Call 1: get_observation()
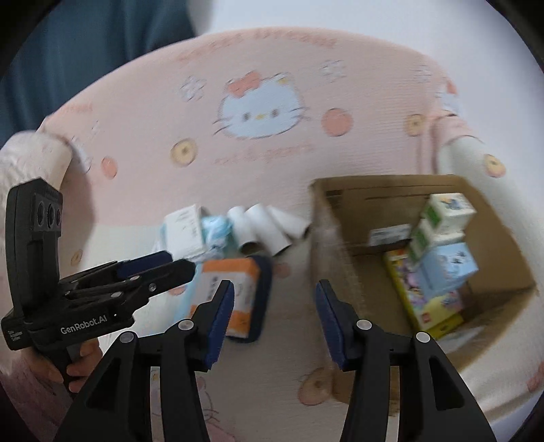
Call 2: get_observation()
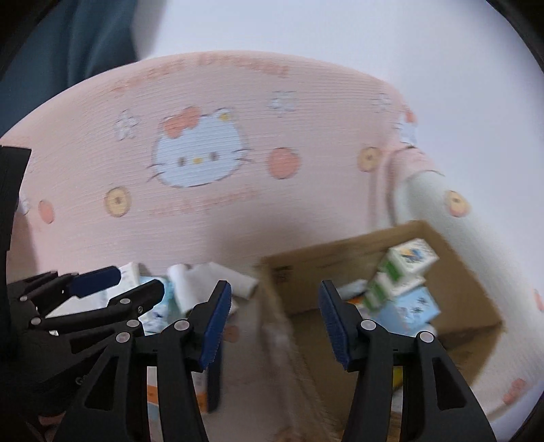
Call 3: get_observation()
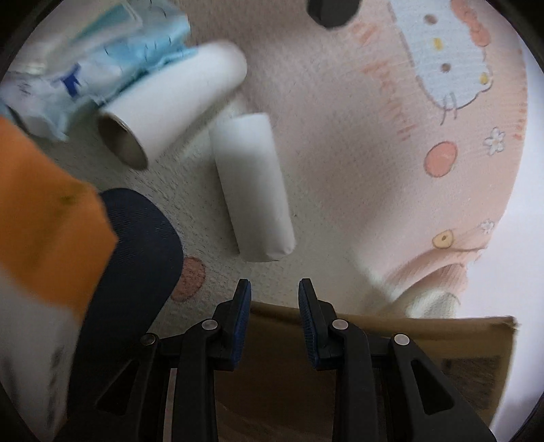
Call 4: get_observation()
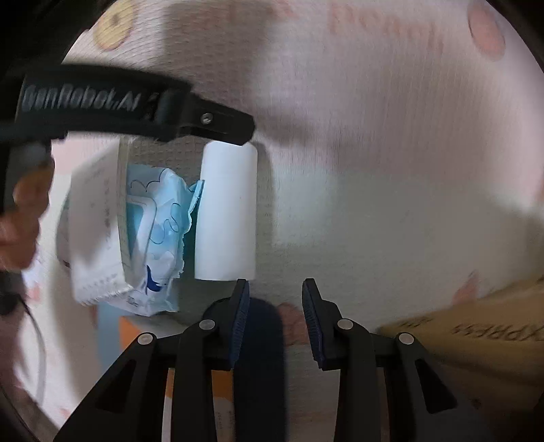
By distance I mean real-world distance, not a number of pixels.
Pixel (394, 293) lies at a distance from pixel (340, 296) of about 2 inches.
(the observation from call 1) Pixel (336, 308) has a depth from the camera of 4 inches.
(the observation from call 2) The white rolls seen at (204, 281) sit 15 inches from the camera.
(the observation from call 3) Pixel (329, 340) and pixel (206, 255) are 5 inches apart.
